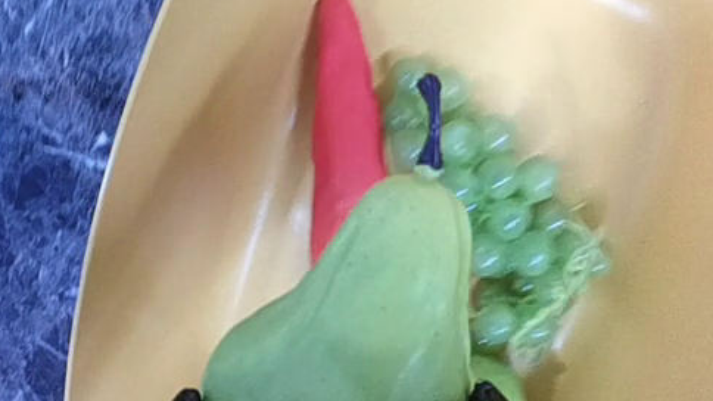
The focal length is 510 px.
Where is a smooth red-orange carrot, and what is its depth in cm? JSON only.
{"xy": [342, 134], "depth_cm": 21.4}
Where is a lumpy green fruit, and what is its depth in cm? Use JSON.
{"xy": [346, 378], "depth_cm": 7.5}
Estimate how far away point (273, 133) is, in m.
0.238
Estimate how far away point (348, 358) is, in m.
0.076
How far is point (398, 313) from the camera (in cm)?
7.9
